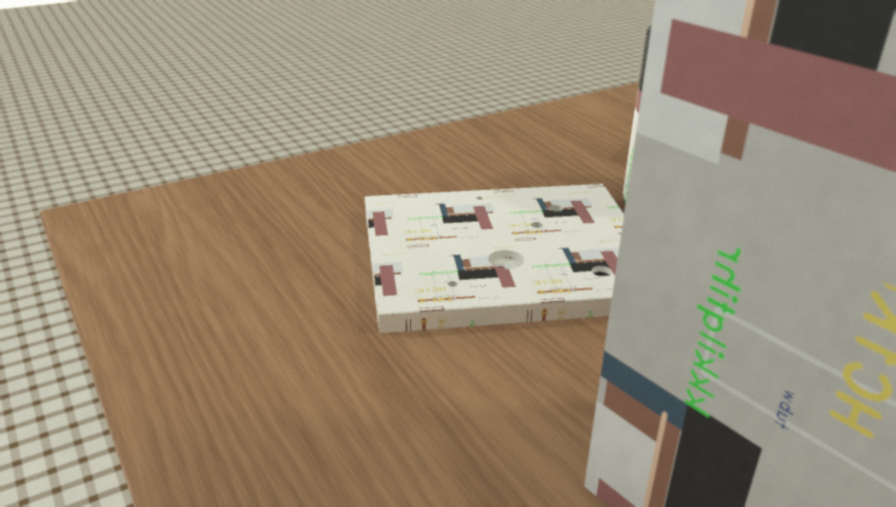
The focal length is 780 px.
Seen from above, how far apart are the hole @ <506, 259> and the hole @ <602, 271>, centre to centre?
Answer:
4.9 centimetres
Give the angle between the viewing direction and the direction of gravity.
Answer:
59°
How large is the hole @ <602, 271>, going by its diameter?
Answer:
1.0 centimetres
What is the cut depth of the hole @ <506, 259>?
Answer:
0.5 centimetres
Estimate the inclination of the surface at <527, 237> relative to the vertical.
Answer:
90°
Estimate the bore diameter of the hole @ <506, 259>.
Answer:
1.9 centimetres
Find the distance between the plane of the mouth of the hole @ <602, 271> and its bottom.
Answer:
0.3 centimetres
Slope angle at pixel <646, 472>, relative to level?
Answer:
90°
